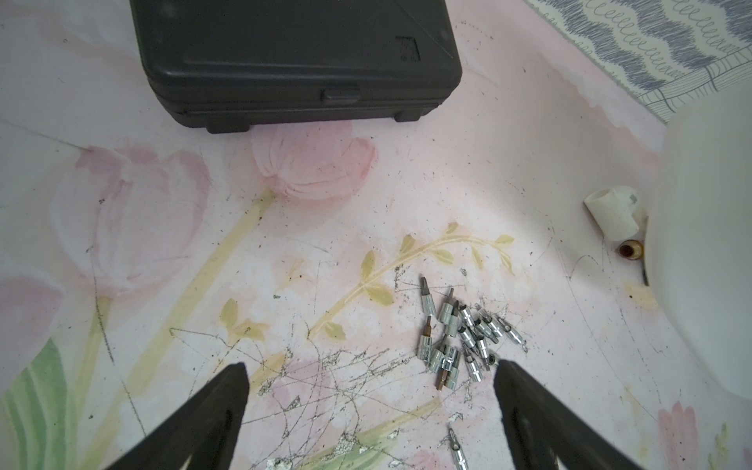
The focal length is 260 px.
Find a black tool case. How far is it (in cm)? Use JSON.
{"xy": [246, 62], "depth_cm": 15.9}
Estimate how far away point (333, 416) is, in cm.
21.0
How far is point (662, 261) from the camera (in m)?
0.144
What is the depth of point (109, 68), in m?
0.186
